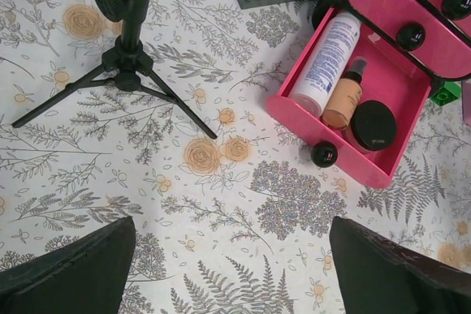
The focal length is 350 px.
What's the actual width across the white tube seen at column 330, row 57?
About 4.2 cm

